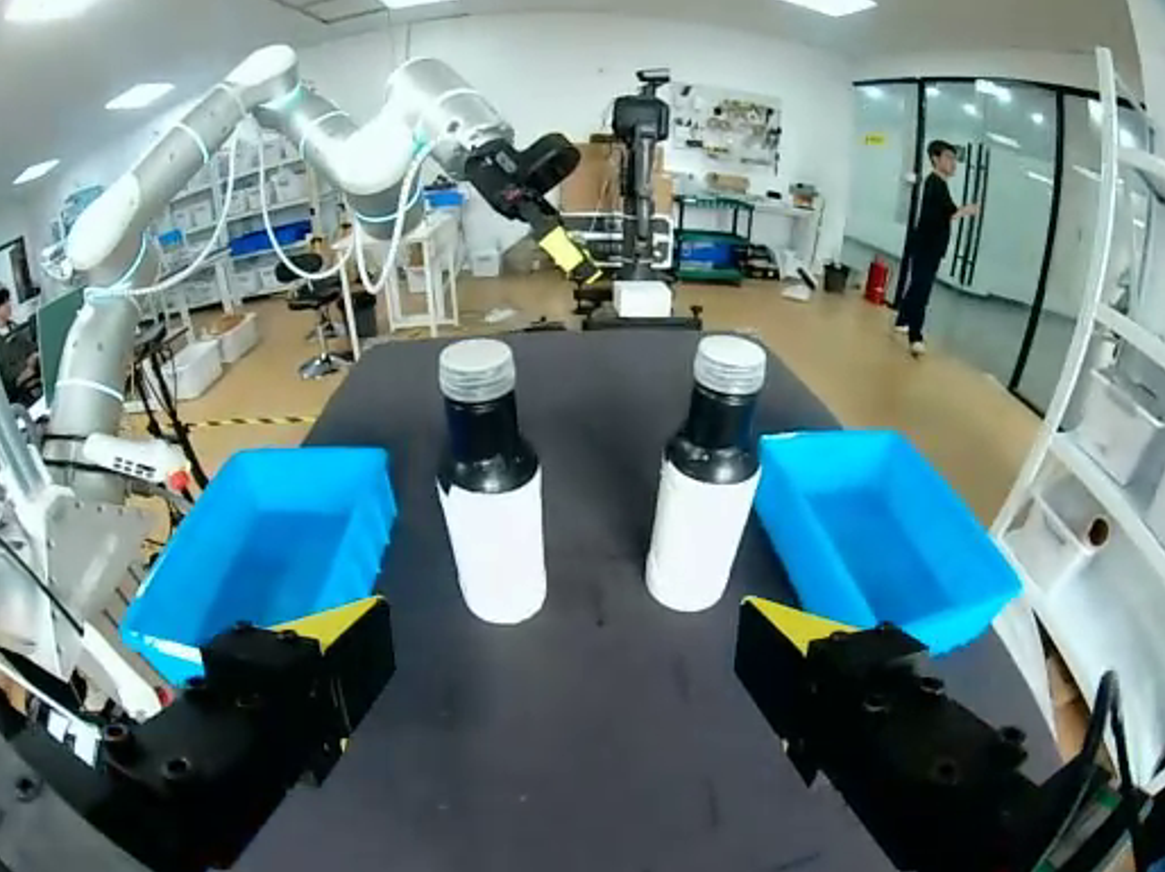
**In which direction, rightward or leftward from the camera, would a sideways sweep of the cap at <479, 368> bring it into contact with the bottle at <710, 458>?**
Rightward

**In a largest-first ranking, would it be wrong to place the bottle at <710, 458> behind the cap at <479, 368>?**
Yes

**Would a block dropped immediately to the image-left of the bottle at <710, 458> crowd the space between the bottle at <710, 458> and the cap at <479, 368>?**
Yes

